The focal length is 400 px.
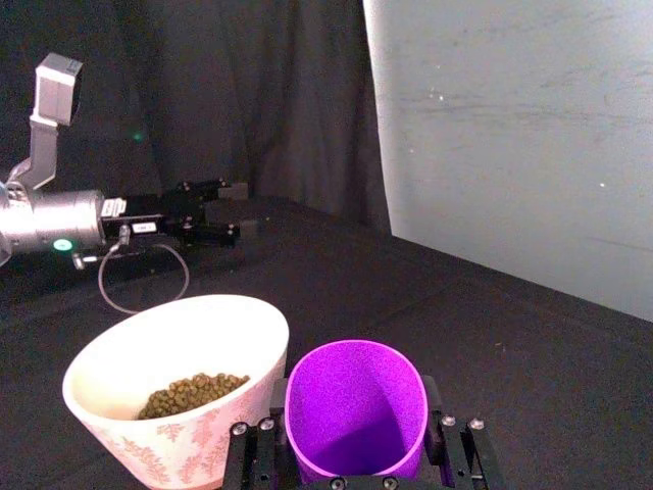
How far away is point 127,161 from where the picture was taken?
0.787m

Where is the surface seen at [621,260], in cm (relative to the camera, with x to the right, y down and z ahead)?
(46.3, 2.4, 62.3)

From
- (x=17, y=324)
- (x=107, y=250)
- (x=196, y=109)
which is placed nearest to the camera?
(x=107, y=250)

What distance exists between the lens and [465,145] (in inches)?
31.28

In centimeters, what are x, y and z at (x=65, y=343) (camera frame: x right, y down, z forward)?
(-26.3, 9.9, 40.3)

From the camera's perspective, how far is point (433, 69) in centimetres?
80.7

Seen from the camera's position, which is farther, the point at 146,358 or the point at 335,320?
the point at 335,320

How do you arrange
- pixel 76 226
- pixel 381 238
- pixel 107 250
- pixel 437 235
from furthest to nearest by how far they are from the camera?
1. pixel 437 235
2. pixel 381 238
3. pixel 107 250
4. pixel 76 226

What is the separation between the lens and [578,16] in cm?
57.7

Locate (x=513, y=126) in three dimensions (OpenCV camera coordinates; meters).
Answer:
(0.330, -0.210, 0.702)

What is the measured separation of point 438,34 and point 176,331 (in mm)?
748

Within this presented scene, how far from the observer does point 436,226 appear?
924 millimetres

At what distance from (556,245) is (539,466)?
55.4 cm

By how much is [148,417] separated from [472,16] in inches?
30.67

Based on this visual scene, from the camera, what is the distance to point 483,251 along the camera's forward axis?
0.837 m

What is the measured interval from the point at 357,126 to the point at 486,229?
35.6 cm

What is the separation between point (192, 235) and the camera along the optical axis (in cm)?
39.9

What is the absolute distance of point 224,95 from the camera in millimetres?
838

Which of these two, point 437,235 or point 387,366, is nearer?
point 387,366

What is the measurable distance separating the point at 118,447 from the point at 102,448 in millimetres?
96

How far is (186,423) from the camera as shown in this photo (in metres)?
0.195

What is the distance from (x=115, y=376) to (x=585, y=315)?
1.270 feet

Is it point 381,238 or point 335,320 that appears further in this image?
point 381,238
